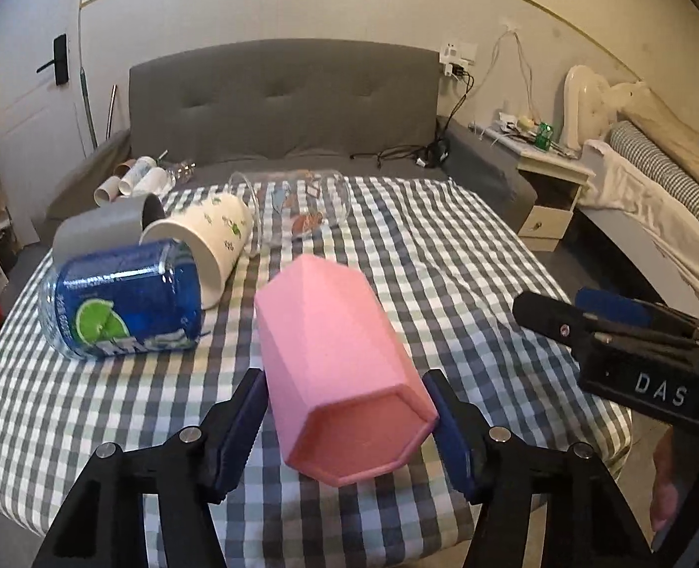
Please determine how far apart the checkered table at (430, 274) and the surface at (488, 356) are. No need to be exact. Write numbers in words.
Three inches
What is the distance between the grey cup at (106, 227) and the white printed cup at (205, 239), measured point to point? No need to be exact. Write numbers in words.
Four inches
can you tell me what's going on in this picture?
a gripper is holding a pink cup over a table with a black and white checkered cloth, with other cups lying on it and a grey sofa behind.
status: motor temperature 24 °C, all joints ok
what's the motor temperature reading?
24 °C
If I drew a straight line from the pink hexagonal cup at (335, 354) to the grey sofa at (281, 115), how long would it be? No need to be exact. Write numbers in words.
Forty-two inches
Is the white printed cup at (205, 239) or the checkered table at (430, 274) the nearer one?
The white printed cup
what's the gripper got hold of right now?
a pink hexagonal cup
